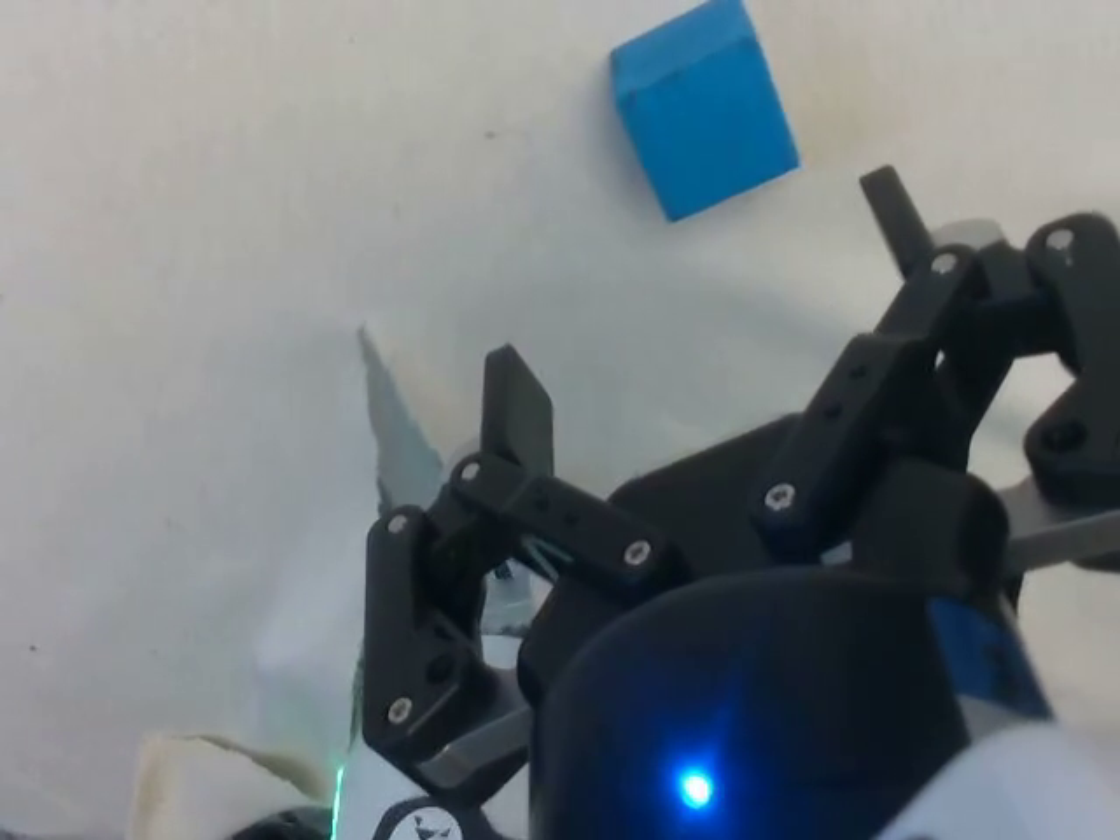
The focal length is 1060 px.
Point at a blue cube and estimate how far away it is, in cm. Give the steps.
Position in the image: (697, 104)
Edge pixels: (630, 138), (771, 76)
Apparent size = √((771 − 630)² + (138 − 76)²) = 154 px
Physical size ≈ 4.9 cm
Depth = focal length × physical size / apparent size = 1060 × 4.9 / 154 = 33.7 cm
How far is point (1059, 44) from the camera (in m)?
0.385
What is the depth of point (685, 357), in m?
0.463
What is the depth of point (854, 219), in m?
0.425
